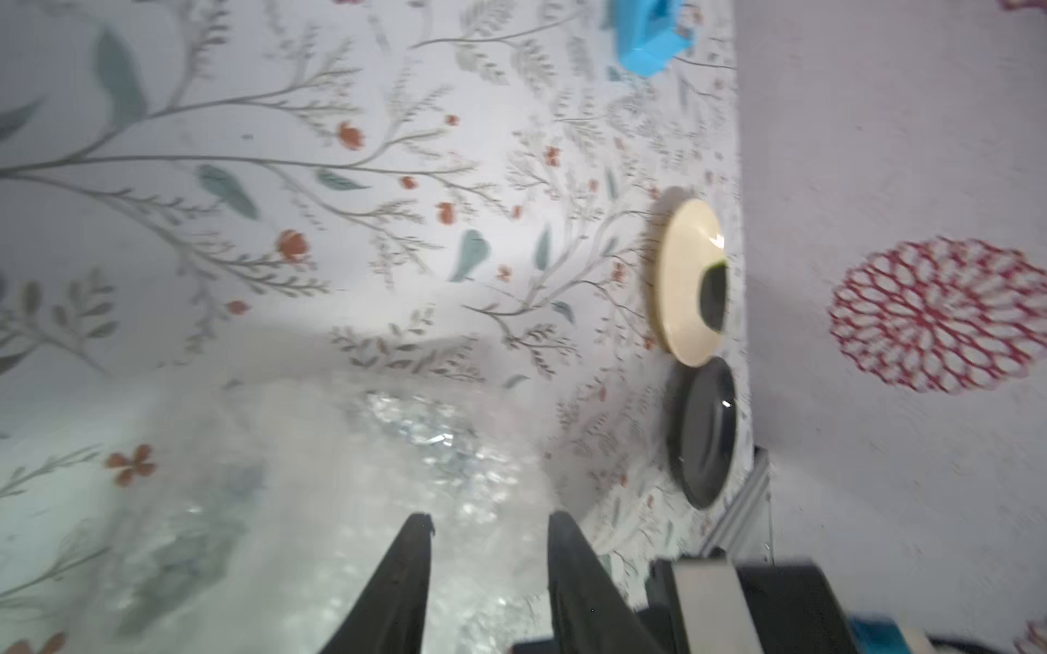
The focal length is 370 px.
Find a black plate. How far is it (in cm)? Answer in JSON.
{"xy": [705, 436], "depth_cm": 41.9}
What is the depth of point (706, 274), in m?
0.391
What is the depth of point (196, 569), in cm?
12.9
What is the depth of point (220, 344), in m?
0.132
